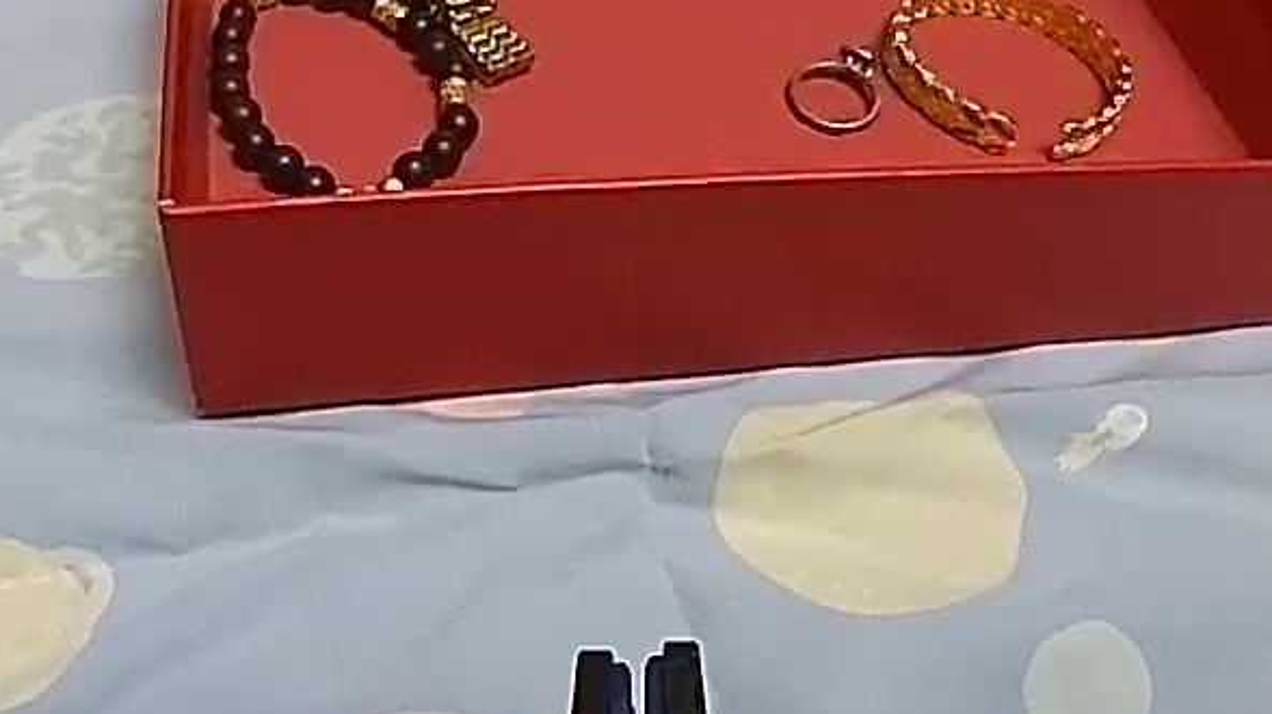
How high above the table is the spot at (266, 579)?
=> about 0.000m
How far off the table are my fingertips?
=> about 0.060m
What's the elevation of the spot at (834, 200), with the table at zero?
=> about 0.044m
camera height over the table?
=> about 0.183m
